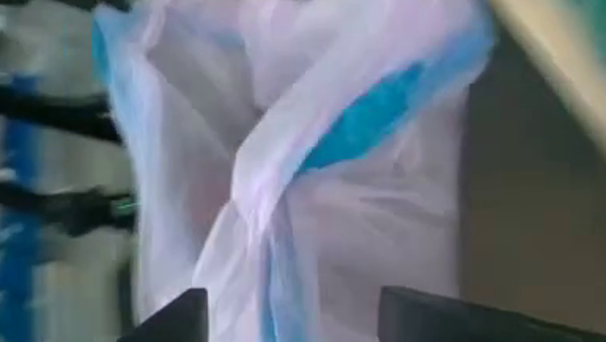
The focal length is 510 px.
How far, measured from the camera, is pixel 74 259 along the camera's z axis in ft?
11.080

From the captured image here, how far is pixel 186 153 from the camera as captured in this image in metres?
0.259

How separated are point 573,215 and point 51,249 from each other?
11.617 ft

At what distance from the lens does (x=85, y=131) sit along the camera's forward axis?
731mm

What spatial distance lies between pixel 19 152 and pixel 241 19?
3813 mm

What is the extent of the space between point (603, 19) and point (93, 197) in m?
0.818

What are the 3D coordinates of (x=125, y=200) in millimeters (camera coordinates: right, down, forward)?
(-354, 59, 976)

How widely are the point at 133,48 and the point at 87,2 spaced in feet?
0.136

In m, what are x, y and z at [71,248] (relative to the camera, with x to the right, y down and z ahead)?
(-1.672, 0.553, 3.469)

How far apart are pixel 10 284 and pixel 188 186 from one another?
3.350 m

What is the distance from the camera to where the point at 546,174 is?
433 mm

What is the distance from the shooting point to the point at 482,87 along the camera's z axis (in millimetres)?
495

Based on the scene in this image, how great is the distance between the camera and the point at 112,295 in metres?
2.764

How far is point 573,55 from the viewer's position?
1.453 ft

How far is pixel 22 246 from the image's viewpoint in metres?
3.196

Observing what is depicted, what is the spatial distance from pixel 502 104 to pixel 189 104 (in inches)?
12.40

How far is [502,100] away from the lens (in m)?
0.478

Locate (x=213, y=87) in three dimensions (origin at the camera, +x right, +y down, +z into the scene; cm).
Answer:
(-5.0, -4.5, 27.8)
